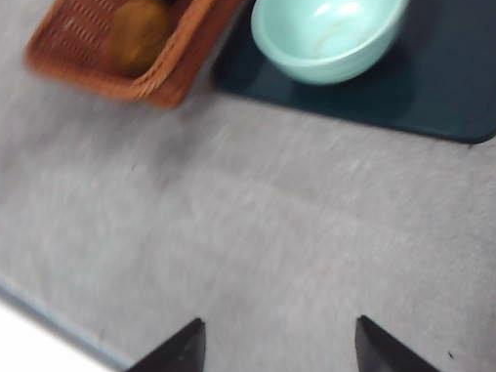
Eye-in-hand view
Prompt: Should someone who says the brownish-yellow fruit appears right of the gripper in the wrist camera view be corrected?
Response: yes

Prompt: Assuming x increases rightward, does the brownish-yellow fruit have a smaller x-coordinate than the image's centre pixel?
Response: yes

